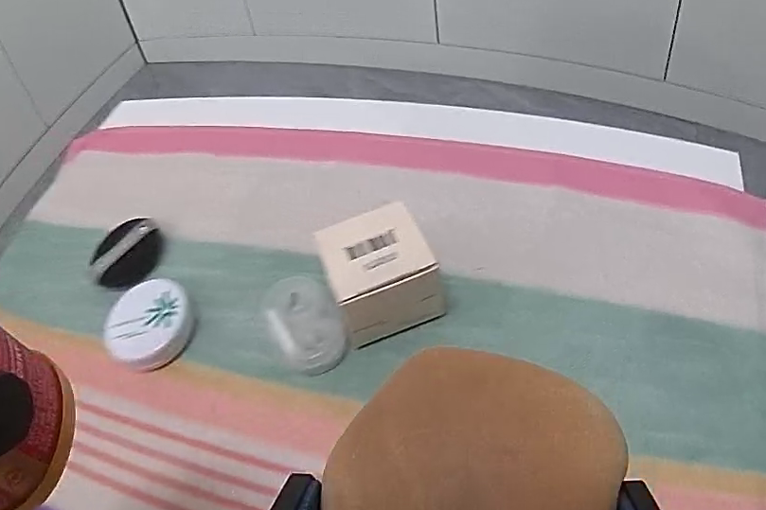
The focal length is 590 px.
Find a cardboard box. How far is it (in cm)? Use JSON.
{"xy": [375, 256], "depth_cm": 28.1}
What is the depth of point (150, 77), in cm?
130.9
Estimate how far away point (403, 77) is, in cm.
119.0
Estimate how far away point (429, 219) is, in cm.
35.0
